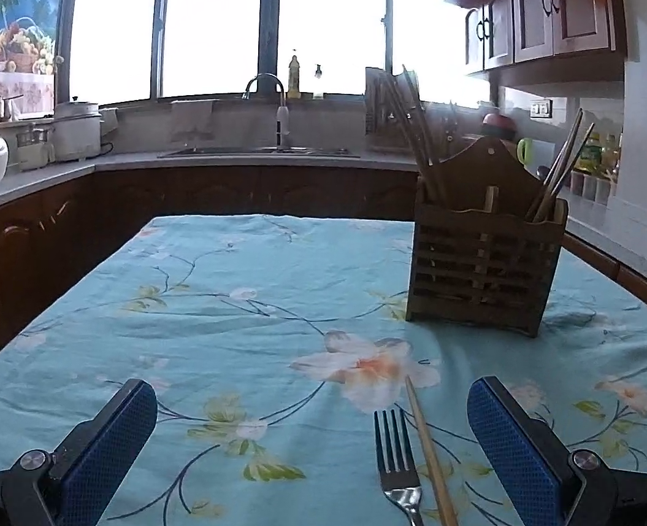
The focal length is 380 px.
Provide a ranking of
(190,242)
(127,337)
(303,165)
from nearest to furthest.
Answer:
(127,337) < (190,242) < (303,165)

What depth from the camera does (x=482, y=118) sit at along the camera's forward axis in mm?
1838

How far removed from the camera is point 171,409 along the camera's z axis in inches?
9.44

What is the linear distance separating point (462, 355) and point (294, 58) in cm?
183.9

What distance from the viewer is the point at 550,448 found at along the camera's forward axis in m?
0.067

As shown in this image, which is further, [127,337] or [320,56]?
[320,56]

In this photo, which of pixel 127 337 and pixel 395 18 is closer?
pixel 127 337

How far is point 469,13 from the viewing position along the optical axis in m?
1.649

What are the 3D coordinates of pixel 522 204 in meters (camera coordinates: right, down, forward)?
(0.219, -0.066, 0.373)

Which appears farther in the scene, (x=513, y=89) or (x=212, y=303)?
(x=513, y=89)

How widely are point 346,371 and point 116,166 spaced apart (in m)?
1.425

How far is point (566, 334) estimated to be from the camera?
1.173ft

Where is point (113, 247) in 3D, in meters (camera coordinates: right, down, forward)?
(-0.889, -0.073, 1.433)

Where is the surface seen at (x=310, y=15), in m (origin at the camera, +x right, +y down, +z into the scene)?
(-0.060, -1.415, 1.839)

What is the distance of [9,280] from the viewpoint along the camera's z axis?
34.38 inches

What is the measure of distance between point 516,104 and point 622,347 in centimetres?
180.6

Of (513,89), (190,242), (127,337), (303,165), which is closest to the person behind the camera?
(127,337)

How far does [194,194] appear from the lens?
1.386m

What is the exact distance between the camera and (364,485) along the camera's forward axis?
193 millimetres

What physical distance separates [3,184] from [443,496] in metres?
1.529

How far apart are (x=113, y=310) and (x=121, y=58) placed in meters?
2.228

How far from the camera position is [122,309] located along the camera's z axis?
36.7cm

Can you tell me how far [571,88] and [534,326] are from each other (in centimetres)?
147.9
